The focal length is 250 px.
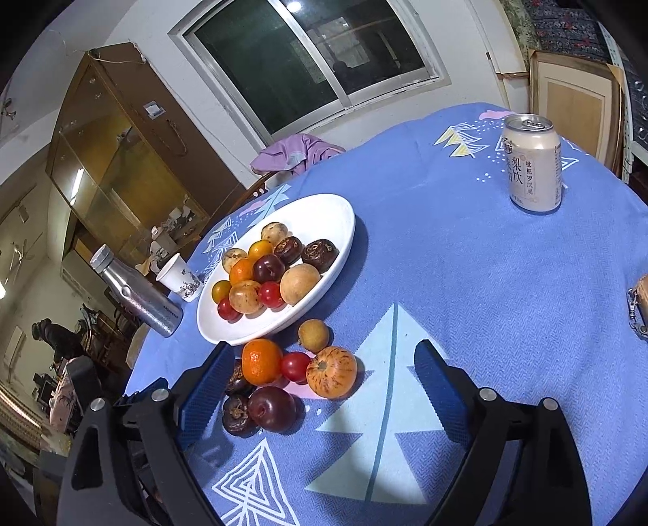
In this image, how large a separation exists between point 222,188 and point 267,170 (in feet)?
1.213

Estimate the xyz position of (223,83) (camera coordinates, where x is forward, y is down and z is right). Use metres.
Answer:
(1.071, -1.155, -0.613)

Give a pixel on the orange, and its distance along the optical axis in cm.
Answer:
(261, 361), 19.7 cm

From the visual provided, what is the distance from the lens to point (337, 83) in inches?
41.71

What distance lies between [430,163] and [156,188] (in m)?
1.743

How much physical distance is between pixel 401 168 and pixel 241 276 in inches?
11.63

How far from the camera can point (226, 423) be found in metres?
0.187

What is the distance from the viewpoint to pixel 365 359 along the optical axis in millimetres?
191

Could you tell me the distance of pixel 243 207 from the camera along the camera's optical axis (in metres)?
0.665

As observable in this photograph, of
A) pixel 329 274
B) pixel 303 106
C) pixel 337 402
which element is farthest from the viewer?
pixel 303 106

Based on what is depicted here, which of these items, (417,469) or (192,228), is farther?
(192,228)

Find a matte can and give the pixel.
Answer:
(533, 164)

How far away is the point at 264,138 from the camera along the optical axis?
1366 mm

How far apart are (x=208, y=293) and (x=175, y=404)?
32.1cm

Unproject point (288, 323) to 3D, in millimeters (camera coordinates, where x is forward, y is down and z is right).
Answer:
(229, 44, -34)

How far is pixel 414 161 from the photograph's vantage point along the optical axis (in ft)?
1.172

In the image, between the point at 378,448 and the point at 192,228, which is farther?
the point at 192,228

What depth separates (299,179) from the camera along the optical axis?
540mm

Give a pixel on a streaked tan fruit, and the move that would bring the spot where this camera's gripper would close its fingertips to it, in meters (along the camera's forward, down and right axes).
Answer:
(332, 372), offset (0.037, 0.031, 0.004)

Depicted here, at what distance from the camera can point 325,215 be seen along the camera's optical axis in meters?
0.343
